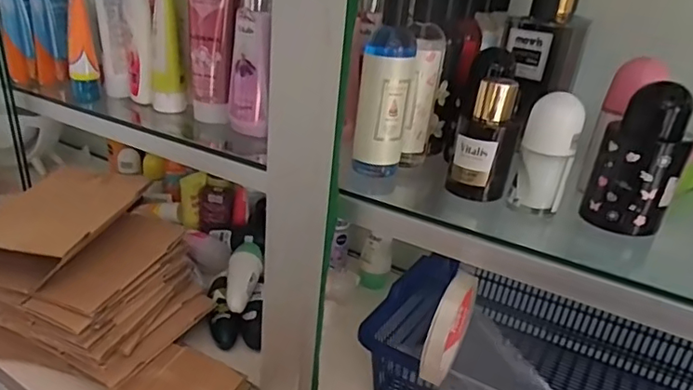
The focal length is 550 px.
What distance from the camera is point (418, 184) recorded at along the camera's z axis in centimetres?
52.2

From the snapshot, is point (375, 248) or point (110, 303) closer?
point (110, 303)

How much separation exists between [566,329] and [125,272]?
0.54 metres

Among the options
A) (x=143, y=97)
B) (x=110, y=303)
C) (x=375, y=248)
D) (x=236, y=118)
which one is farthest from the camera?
(x=375, y=248)

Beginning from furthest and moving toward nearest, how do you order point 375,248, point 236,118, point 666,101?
1. point 375,248
2. point 236,118
3. point 666,101

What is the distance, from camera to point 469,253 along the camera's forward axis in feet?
1.34

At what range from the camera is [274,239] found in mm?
474

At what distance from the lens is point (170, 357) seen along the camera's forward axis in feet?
1.75

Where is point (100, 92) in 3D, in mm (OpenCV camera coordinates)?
(-299, -124, 646)

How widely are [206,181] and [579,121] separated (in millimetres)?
531

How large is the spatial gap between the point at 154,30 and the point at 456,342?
0.45m

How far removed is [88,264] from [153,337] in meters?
0.10

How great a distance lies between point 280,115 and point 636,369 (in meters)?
0.52

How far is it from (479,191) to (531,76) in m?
0.16

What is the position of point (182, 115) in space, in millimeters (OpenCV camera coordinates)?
(-189, -90, 620)

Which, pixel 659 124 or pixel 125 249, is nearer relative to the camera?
pixel 659 124

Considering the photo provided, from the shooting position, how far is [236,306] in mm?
626

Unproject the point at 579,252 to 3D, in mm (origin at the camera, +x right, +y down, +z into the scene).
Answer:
(175, 46, 442)

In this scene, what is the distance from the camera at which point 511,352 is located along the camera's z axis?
1.675 ft

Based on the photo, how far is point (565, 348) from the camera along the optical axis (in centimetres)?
70.2

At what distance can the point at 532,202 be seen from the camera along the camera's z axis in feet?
1.42

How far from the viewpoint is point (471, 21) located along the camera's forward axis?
1.780 ft

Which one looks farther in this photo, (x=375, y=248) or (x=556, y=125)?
(x=375, y=248)
